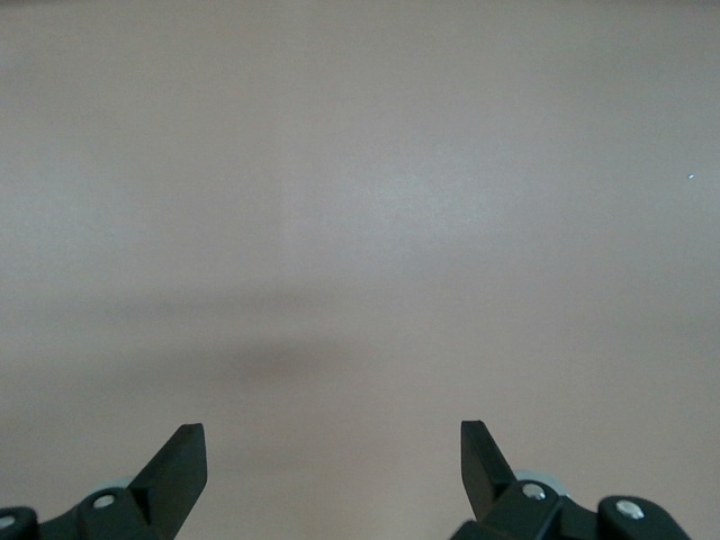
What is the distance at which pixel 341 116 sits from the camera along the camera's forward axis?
0.59 metres

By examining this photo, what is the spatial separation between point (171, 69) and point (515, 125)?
471 mm

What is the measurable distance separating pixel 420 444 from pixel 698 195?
0.54 meters

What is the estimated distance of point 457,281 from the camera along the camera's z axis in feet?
2.01

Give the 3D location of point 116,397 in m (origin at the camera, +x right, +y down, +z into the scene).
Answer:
(-0.346, 0.177, 0.606)

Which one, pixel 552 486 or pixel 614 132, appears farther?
pixel 552 486

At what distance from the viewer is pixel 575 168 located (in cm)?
60.6

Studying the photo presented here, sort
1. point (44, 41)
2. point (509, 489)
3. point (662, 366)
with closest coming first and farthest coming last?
point (509, 489) → point (44, 41) → point (662, 366)

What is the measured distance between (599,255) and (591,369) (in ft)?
0.54

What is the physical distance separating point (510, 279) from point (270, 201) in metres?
0.35

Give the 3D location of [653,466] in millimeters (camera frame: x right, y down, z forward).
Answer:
(435, 292, 646)

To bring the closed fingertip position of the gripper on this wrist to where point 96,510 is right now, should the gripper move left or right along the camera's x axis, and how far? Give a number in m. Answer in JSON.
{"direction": "left", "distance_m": 0.051}

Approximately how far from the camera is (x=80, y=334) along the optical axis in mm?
599

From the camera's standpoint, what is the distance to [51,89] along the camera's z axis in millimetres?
571

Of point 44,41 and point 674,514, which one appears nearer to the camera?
point 44,41

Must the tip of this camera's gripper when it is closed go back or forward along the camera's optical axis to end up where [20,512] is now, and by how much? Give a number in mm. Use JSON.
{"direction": "back", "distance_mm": 65}

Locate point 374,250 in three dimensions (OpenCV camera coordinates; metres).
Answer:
(0.015, -0.030, 0.605)

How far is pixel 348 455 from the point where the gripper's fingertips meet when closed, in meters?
0.51

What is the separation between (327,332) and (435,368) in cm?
16.2

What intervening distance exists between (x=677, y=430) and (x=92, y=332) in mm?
859

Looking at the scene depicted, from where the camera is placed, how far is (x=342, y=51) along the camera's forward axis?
58.1 cm

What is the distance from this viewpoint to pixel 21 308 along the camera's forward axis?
593 millimetres

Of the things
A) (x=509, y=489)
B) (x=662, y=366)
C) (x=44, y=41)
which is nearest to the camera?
(x=509, y=489)

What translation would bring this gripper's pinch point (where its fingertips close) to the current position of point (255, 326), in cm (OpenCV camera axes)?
(-13.8, 1.7, 44.3)

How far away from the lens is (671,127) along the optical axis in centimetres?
60.6

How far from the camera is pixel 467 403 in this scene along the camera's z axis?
0.63m
